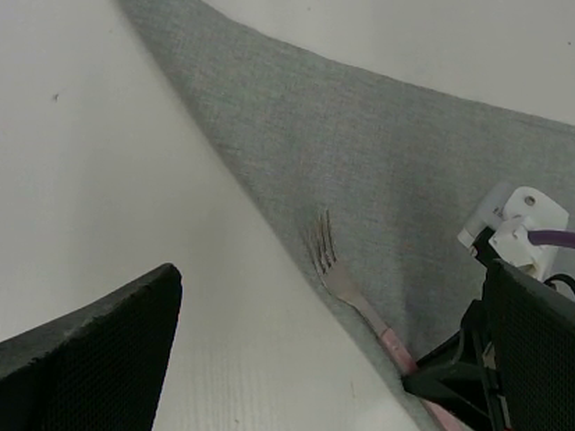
How far is it from the fingertips to the fork seen at column 330, row 267? Round it.
=> 10in
Looking at the image, does the pink handle seen at column 404, row 360 sit to the right of the end effector?
=> Yes
Would moving the gripper 10in in its pointing direction leave it still before the grey napkin seen at column 312, row 131?
=> No
How far does the TCP still need to travel forward to reach the level of the pink handle seen at column 404, row 360? Round it.
=> 3in
Based on this wrist cam shot, is the grey napkin seen at column 312, row 131 left of where the TCP is now?
=> Yes
